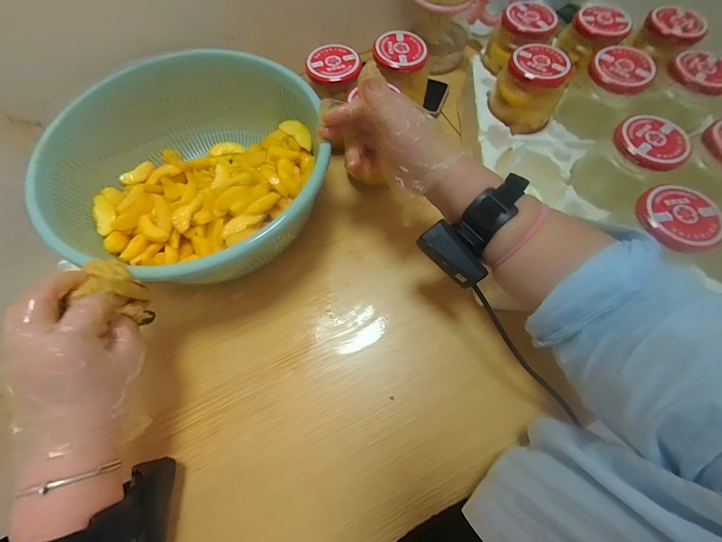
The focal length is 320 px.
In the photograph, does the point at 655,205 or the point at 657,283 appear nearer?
the point at 657,283

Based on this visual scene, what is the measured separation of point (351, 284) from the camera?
41.5cm

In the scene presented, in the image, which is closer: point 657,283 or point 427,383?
point 657,283

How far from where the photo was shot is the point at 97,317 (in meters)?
0.254

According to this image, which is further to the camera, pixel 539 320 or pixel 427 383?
pixel 427 383

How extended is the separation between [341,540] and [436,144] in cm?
38.9

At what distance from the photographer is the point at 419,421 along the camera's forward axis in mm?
348

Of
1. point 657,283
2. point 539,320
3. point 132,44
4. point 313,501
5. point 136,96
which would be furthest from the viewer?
point 132,44

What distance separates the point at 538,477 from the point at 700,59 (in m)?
0.507

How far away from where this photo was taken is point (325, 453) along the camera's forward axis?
338 mm

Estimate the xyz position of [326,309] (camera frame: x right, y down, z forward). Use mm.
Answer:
(-43, 49, 406)

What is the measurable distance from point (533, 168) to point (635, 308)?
0.817 feet

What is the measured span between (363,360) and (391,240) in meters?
0.158

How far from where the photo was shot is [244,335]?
1.289ft

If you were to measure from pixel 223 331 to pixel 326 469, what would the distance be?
0.645 ft

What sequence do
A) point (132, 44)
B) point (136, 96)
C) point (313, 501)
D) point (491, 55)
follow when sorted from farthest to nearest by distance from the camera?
point (132, 44) → point (491, 55) → point (136, 96) → point (313, 501)

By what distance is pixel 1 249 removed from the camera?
16.55 inches

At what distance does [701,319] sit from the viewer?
8.65 inches

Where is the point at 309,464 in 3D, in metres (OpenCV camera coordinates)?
(-0.054, 0.203, 0.336)

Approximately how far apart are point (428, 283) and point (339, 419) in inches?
7.46

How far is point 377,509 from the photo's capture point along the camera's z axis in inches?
12.40

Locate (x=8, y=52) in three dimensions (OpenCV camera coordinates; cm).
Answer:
(-48.1, -29.8, 43.5)

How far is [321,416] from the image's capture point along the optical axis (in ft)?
1.153
